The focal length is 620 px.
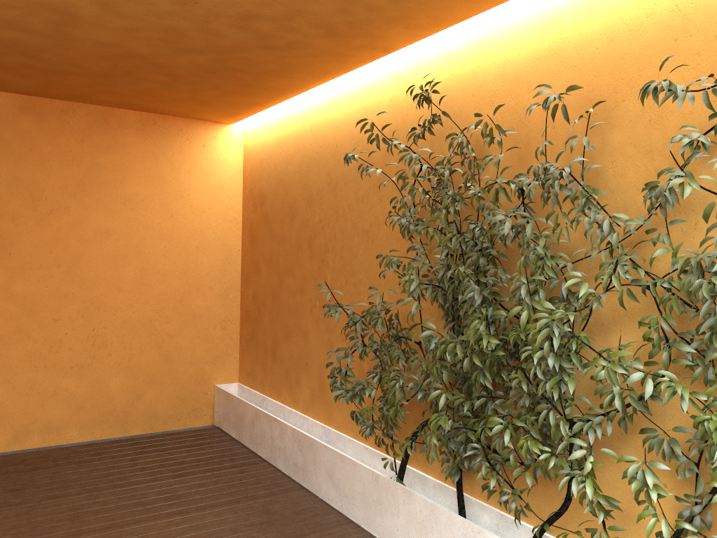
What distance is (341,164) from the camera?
183 inches

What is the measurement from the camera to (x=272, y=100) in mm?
5194

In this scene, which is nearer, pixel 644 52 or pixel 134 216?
pixel 644 52

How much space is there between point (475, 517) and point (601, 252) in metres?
1.68

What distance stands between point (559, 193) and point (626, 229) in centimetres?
40

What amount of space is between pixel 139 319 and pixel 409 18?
3820mm

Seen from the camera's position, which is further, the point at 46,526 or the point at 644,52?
the point at 46,526

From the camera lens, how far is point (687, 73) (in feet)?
8.01

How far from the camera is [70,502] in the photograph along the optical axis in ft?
13.7

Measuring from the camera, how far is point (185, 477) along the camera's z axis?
15.4 ft

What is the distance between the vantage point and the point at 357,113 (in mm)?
4476

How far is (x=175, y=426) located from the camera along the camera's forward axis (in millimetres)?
5990

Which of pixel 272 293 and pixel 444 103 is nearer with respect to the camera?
pixel 444 103

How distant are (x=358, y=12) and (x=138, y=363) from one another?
3934 millimetres

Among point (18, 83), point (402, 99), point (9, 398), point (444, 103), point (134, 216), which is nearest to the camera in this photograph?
point (444, 103)

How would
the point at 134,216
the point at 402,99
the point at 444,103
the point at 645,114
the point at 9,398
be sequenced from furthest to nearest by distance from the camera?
the point at 134,216 → the point at 9,398 → the point at 402,99 → the point at 444,103 → the point at 645,114

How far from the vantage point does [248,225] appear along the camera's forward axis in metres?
6.16

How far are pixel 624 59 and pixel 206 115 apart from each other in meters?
4.12

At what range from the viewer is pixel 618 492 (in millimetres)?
2680

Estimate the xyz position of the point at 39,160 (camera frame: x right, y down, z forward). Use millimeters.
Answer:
(-2716, -927, 5287)

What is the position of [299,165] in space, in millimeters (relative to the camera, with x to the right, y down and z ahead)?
(-499, -871, 5237)

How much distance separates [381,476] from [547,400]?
1511 millimetres

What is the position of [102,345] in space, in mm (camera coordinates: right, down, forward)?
(-2312, 686, 5609)
